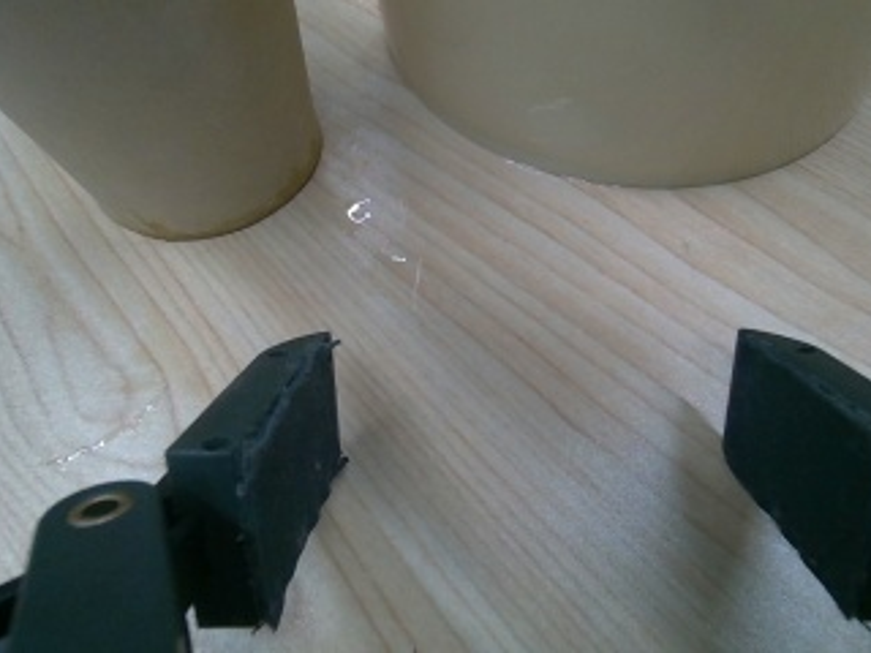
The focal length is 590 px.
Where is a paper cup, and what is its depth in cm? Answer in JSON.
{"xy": [137, 112], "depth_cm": 9.8}
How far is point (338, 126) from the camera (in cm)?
14.7
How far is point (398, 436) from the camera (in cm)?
10.7
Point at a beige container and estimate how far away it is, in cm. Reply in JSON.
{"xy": [641, 82], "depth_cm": 11.4}
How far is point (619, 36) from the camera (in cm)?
10.6
